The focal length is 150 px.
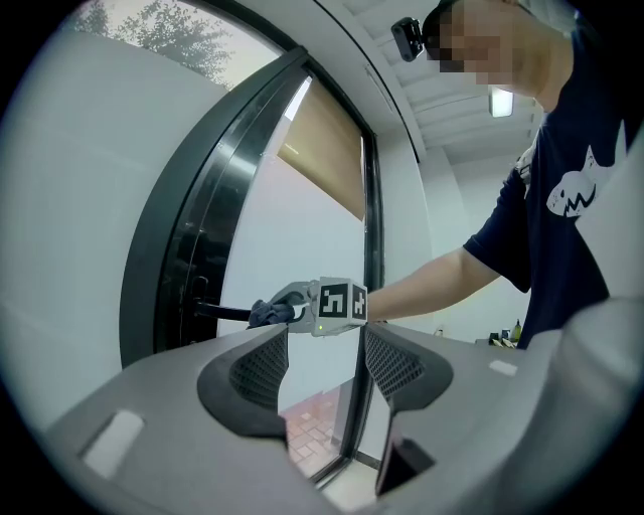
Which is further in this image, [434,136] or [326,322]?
[434,136]

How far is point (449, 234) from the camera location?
1075 mm

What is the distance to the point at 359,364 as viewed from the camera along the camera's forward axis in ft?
2.24

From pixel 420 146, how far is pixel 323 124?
1246 millimetres

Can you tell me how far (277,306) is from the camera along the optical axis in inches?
10.95

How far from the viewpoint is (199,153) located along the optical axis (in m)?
0.22

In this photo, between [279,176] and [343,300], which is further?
[279,176]

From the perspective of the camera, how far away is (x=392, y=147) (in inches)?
41.26

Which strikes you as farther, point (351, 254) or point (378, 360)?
point (351, 254)

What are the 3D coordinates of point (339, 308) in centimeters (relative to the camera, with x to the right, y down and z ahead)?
(2.2, 7.3, 20.4)

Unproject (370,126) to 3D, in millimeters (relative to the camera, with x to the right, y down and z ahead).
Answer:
(420, -1158, 1082)

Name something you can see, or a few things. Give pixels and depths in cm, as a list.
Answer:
- cloth (267, 313): 25.9 cm

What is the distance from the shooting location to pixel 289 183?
468 millimetres

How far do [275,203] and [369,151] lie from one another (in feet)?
3.51

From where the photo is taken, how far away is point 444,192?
1160 mm

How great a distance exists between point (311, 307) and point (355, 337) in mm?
559

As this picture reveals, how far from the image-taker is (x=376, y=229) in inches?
35.45

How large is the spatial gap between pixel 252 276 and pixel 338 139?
814 millimetres
